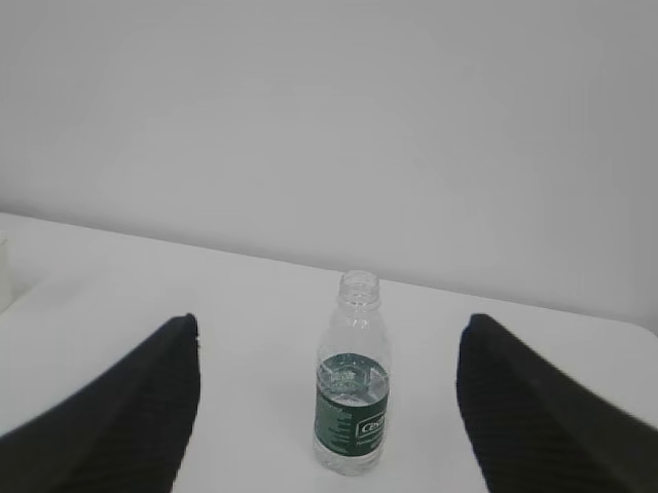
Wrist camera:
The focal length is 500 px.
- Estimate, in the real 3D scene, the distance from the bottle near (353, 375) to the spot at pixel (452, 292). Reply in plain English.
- Close to 363 mm.
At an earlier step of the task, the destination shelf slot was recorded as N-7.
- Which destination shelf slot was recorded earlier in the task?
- N-7
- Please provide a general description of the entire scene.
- A clear plastic bottle with a green label stands upright between two dark, blurred gripper fingers. It rests on a plain white surface with a light grey background behind it. Part of a pale object is visible at the left edge.
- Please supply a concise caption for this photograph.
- Green-labelled bottle between gripper fingers
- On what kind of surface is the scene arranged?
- The scene is arranged on a plain white, flat surface.
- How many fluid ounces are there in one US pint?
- There are 16 US fluid ounces in one US pint.
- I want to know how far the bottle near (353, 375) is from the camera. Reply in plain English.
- About 377 mm from the camera.
